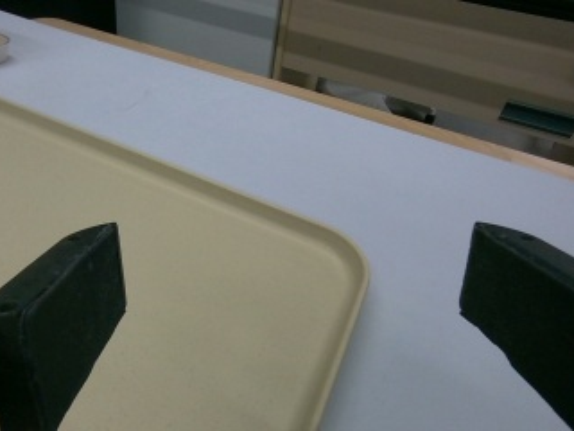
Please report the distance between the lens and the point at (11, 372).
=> Somewhere near 2.3 in.
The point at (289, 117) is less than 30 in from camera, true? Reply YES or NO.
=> YES.
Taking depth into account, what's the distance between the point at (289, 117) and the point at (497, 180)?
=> Close to 7.5 in.
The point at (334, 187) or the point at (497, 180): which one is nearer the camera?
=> The point at (334, 187) sits closer.
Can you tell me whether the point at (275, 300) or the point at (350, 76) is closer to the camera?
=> It looks like the point at (275, 300) is nearer.
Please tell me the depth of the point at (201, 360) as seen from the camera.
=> Roughly 6.3 in from the viewpoint.
